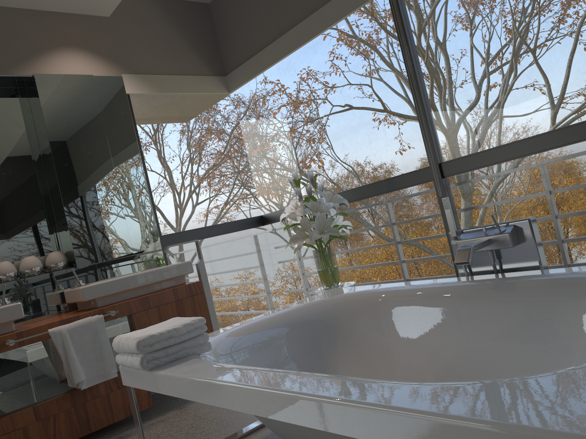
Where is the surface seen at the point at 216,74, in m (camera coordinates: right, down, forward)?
(-0.66, -1.21, 4.37)

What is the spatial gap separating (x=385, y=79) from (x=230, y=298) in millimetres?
5453

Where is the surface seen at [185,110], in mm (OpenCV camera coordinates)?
(-2150, -2094, 10168)

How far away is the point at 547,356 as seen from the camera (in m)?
1.84

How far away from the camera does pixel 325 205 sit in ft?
10.3

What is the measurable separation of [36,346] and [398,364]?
193 centimetres

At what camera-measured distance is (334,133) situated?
581cm

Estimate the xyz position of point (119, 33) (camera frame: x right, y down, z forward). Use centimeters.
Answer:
(-132, -138, 387)

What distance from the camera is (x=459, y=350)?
212cm

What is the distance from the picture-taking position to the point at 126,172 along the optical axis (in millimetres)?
3697

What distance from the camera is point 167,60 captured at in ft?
13.4

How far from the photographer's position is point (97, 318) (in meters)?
2.86

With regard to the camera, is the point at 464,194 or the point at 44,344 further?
the point at 464,194

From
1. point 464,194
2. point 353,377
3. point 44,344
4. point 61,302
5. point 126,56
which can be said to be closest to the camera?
point 353,377

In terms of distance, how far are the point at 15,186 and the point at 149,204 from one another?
2.90 feet

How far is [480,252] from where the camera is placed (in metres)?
2.32

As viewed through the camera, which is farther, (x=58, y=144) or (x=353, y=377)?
(x=58, y=144)

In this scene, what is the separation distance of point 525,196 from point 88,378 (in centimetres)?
454

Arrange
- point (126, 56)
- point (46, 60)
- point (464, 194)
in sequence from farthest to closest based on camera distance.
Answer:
point (464, 194) → point (126, 56) → point (46, 60)

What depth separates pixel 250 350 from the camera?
2.34 meters

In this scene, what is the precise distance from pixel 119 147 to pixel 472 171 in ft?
44.6

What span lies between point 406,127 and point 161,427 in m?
3.59

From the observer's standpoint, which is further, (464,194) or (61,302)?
(464,194)
